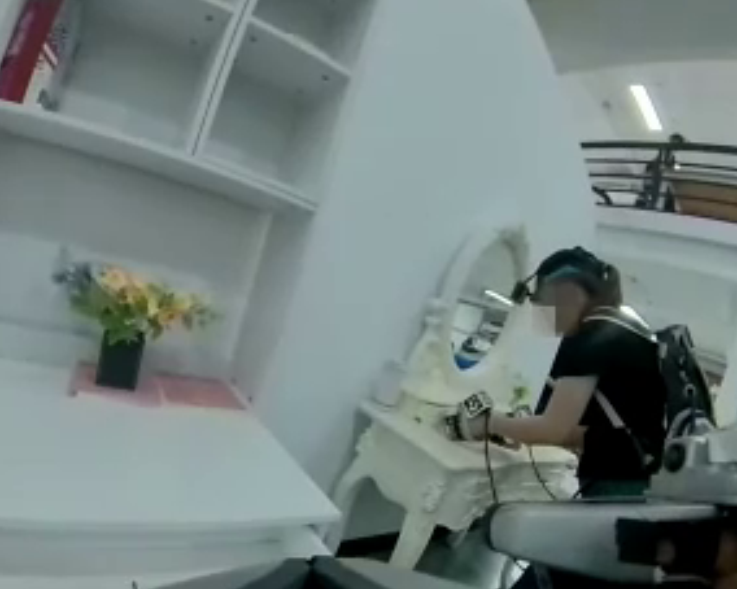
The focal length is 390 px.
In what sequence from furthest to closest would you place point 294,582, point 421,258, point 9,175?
1. point 421,258
2. point 9,175
3. point 294,582

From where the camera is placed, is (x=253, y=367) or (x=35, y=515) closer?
(x=35, y=515)

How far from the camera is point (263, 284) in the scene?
1.013 m

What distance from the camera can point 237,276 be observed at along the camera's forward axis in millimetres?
1048

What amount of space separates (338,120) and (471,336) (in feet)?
3.821

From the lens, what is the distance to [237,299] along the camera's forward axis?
1.055 metres

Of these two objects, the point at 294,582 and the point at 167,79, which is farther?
the point at 167,79

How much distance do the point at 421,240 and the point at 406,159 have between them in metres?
0.287

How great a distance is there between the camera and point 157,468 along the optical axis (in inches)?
20.40

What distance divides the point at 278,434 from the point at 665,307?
421.4 cm

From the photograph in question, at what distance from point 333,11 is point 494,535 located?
129.9 centimetres

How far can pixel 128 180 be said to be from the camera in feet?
2.765

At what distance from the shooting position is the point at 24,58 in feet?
1.765

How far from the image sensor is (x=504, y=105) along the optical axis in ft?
5.372

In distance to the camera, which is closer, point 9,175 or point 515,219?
point 9,175

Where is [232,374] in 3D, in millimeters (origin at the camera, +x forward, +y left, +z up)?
(1042, 383, -221)

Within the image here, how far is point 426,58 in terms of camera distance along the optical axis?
133.8cm

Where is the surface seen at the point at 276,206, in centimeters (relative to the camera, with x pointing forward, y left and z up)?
(95.7, 22.2, 22.2)

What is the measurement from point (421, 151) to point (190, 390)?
108.5 cm

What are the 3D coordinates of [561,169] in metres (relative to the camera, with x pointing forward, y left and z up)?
(2.001, -1.004, 0.667)

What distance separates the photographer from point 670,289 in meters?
3.683

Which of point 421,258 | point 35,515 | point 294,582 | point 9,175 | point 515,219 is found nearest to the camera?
point 294,582

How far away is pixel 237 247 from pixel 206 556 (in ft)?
2.536
